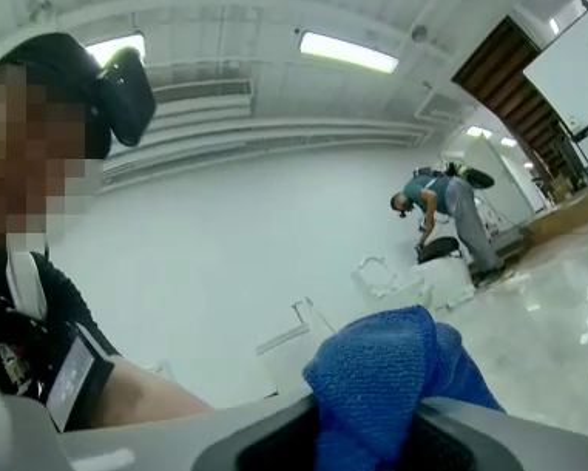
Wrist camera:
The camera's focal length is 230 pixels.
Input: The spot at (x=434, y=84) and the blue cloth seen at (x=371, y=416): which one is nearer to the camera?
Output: the blue cloth seen at (x=371, y=416)
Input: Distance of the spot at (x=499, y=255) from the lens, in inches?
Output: 82.1 inches
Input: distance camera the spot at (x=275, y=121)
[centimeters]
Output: 256.2 centimeters
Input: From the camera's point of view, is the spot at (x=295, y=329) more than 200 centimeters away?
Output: no
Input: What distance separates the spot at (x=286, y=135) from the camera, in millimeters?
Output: 2741 millimeters
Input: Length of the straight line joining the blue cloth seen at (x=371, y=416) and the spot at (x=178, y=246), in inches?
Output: 97.0 inches
